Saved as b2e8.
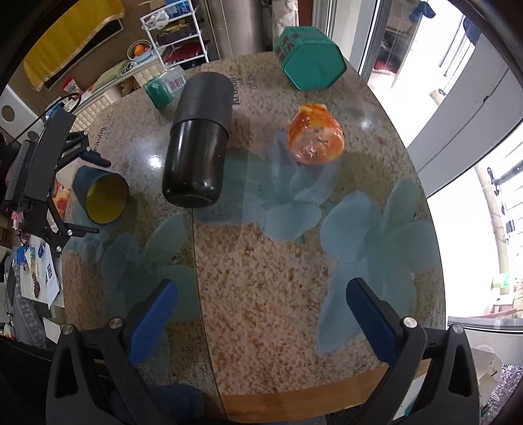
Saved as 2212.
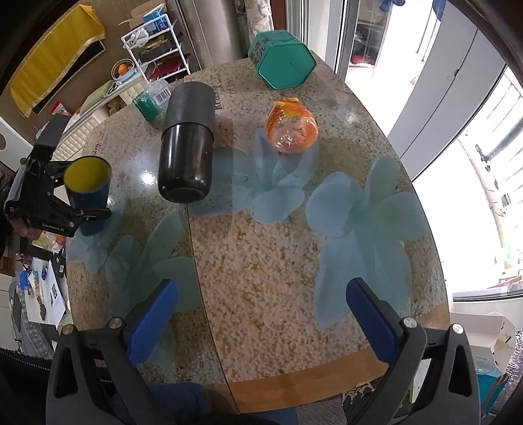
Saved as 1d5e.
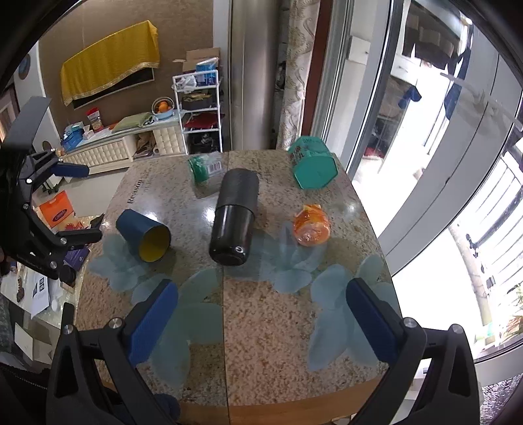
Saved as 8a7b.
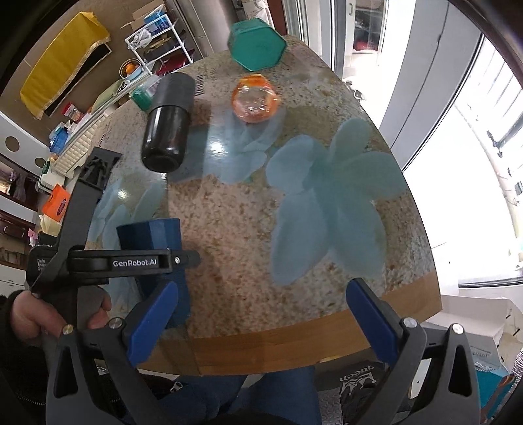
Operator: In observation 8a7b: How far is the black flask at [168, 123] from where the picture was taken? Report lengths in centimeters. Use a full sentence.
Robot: From the lens, the black flask at [168, 123] is about 23.4cm away.
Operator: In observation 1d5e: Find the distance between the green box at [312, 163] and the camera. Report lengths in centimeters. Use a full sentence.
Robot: The distance from the camera to the green box at [312, 163] comes out to 41.1cm.
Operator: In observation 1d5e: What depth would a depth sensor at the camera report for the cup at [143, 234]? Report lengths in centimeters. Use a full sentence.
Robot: The distance from the camera to the cup at [143, 234] is 28.5cm.
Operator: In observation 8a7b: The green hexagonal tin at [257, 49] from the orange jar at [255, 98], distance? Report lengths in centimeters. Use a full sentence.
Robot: The estimated distance from the orange jar at [255, 98] to the green hexagonal tin at [257, 49] is 15.6cm.
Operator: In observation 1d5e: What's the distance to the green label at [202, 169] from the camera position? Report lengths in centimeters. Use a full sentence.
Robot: The green label at [202, 169] lies at roughly 42.7cm from the camera.
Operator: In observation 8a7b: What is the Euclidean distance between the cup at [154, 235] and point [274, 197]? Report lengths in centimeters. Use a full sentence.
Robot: A string stretched from the cup at [154, 235] to point [274, 197] would measure 14.3cm.
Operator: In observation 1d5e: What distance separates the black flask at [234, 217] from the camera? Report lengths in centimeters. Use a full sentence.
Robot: Along the camera's viewing axis, the black flask at [234, 217] is 32.3cm out.
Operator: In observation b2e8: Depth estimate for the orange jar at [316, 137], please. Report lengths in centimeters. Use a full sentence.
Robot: Along the camera's viewing axis, the orange jar at [316, 137] is 19.6cm out.
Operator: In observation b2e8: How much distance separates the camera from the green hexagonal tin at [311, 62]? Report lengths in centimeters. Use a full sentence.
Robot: The green hexagonal tin at [311, 62] has a depth from the camera of 22.6cm.
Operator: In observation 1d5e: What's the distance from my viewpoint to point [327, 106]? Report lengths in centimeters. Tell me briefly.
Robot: Looking through the camera, point [327, 106] is about 122.9cm away.
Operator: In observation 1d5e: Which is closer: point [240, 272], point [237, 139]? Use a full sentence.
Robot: Looking at point [240, 272] and point [237, 139], what sits nearer the lens is point [240, 272].
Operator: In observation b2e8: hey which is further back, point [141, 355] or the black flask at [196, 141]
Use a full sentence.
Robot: As for point [141, 355] and the black flask at [196, 141], the farther away is the black flask at [196, 141].
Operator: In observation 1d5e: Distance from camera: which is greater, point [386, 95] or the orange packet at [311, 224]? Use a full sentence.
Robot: Of point [386, 95] and the orange packet at [311, 224], the one sitting further away is point [386, 95].
